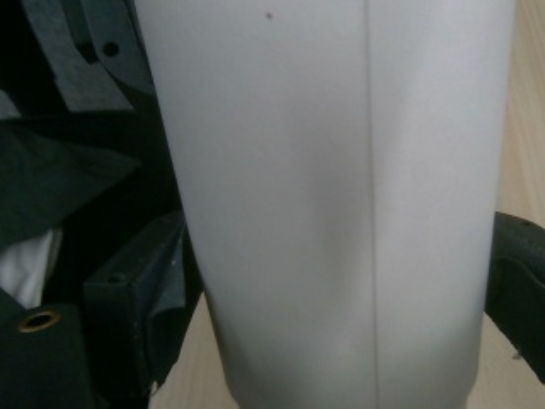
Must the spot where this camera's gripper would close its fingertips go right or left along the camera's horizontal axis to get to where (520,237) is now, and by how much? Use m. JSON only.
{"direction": "right", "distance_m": 0.035}

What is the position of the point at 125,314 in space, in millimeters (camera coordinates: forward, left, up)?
(66, 25, -19)

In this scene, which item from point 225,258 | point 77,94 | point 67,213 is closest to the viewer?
point 225,258

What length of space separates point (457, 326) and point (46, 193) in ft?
1.013

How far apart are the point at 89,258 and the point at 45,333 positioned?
0.819 feet

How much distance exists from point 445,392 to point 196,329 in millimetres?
124

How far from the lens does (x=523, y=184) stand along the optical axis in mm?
199

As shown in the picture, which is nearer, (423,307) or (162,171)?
(423,307)

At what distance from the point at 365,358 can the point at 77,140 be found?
15.85 inches

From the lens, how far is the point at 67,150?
0.331 meters

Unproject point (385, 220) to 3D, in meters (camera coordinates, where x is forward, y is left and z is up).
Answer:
(0.058, -0.018, -0.003)

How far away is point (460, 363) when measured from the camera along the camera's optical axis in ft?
0.245

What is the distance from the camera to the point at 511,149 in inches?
8.22

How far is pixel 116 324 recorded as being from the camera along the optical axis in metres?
0.066

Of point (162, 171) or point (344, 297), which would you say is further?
point (162, 171)

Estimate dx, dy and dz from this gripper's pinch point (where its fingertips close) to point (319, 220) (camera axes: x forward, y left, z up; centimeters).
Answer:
(-5.2, 1.1, 0.4)

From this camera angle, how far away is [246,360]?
7.7 centimetres

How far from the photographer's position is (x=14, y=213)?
28.4cm

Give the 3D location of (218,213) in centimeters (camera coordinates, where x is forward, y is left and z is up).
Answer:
(6.5, 0.9, -0.2)

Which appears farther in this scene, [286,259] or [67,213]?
[67,213]

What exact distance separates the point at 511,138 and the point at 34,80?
47.0 cm

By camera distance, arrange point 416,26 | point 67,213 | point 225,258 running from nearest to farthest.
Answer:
point 416,26 → point 225,258 → point 67,213

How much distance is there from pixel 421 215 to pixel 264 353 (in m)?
0.040

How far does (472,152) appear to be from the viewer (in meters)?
0.059

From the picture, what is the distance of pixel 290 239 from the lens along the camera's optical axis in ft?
0.200

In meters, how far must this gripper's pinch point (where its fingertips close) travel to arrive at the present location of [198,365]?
0.101

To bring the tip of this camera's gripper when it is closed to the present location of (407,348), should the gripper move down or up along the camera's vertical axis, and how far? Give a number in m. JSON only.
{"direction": "down", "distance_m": 0.021}
